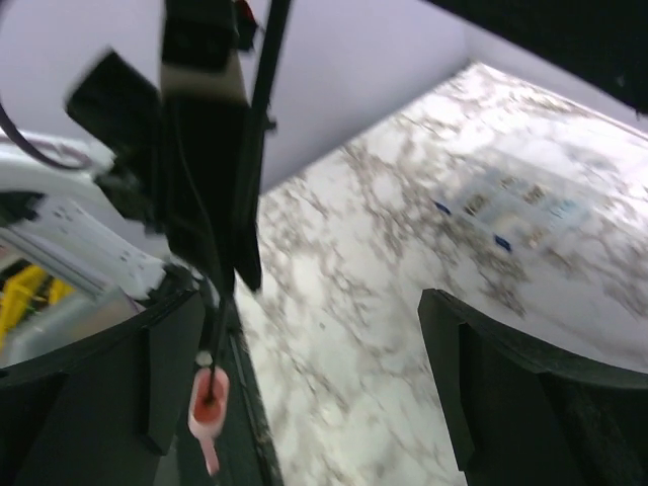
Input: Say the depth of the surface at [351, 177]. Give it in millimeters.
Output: Estimated at 822 mm.
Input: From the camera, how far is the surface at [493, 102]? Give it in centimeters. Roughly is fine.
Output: The camera is 79 cm from the surface at [493, 102].
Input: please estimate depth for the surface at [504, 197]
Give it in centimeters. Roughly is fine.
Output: Its depth is about 63 cm.
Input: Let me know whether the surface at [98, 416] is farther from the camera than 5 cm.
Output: Yep.
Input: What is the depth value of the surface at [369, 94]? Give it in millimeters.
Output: I'd estimate 895 mm.
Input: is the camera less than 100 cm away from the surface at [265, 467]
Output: Yep.
